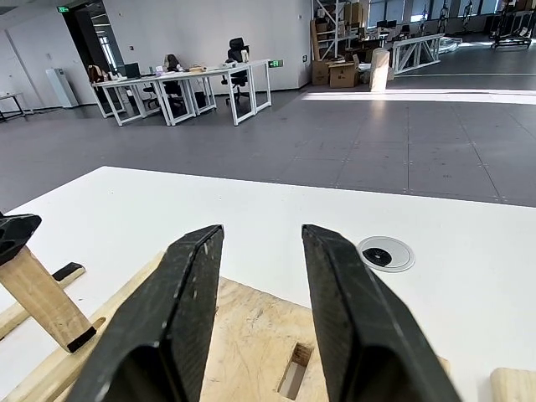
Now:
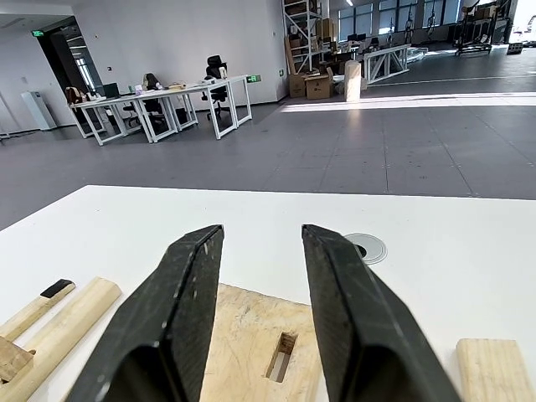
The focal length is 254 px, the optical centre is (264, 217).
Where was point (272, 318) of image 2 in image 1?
[286, 325]
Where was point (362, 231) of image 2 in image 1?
[387, 235]
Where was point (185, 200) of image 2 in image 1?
[200, 188]
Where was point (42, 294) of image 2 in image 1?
[53, 276]
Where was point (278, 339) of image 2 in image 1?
[292, 350]
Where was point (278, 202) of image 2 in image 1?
[296, 196]
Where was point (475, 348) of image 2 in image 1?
[514, 380]
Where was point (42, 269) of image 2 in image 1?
[54, 249]
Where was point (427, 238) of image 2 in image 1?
[461, 247]
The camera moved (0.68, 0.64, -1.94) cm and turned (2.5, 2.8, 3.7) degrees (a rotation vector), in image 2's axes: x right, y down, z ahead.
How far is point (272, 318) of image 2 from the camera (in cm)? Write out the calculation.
Match in image 1: (286, 325)
Lens distortion: small
Corrected for the turn = (286, 325) rotated by (-2.5, -2.8, -3.7) degrees = (281, 337)
Shift in y = 337 - 318 = 19 px
Pixels from centre = 337 - 217 = 120 px
Depth = (focal length · move down - pixels from centre · move ahead) / shift = (254 · 0.64 - 120 · (-1.94)) / 19 = (162.56 - (-232.8)) / 19 = 395.36 / 19 = 20.8 cm
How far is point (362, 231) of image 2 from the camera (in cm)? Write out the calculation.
Match in image 1: (387, 235)
Lens distortion: small
Corrected for the turn = (387, 235) rotated by (-2.5, -2.8, -3.7) degrees = (374, 238)
Shift in x = 374 - 362 = 12 px
Pixels from centre = 374 - 264 = 110 px
Depth = (focal length · move right - pixels from centre · move ahead) / shift = (254 · 0.68 - 110 · (-1.94)) / 12 = (172.72 - (-213.4)) / 12 = 386.12 / 12 = 32.2 cm
